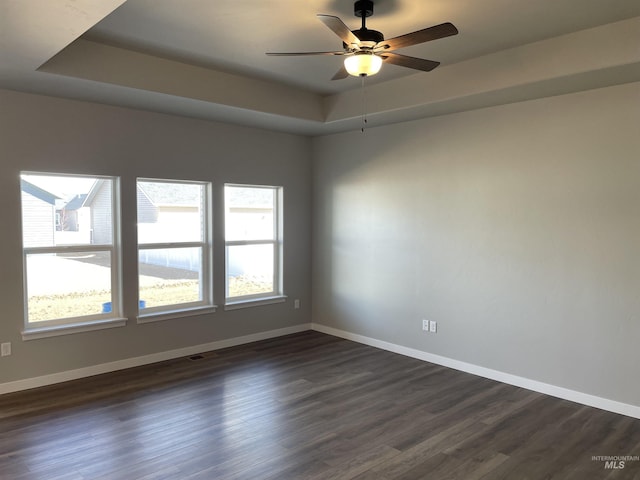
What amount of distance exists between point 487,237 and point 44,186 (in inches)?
161

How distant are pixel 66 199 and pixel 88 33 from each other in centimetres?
160

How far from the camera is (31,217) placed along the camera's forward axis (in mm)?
4078

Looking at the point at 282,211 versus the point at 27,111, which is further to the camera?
the point at 282,211

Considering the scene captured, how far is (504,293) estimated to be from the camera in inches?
168

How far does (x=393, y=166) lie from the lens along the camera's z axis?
513cm

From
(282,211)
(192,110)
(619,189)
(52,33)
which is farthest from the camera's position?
(282,211)

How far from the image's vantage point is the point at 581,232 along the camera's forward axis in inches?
149

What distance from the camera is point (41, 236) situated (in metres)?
4.13

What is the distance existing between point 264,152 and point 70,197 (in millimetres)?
2187

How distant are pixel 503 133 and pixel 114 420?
13.2ft

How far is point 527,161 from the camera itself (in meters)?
4.06

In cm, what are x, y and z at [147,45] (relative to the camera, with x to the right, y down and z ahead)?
(-134, -151, 359)

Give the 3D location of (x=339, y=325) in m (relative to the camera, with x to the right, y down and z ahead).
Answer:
(0.25, 1.08, 5.86)

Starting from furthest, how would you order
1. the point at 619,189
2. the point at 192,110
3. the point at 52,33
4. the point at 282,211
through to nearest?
1. the point at 282,211
2. the point at 192,110
3. the point at 619,189
4. the point at 52,33

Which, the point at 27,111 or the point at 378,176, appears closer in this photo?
the point at 27,111

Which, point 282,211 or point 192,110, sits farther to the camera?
point 282,211

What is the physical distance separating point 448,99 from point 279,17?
1746 mm

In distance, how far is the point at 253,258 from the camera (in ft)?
18.7

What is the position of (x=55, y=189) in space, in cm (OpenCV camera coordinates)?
(-241, -46, 421)

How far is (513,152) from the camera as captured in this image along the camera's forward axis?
4.15 metres

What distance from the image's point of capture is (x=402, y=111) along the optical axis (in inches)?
178

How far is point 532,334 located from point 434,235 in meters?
1.32
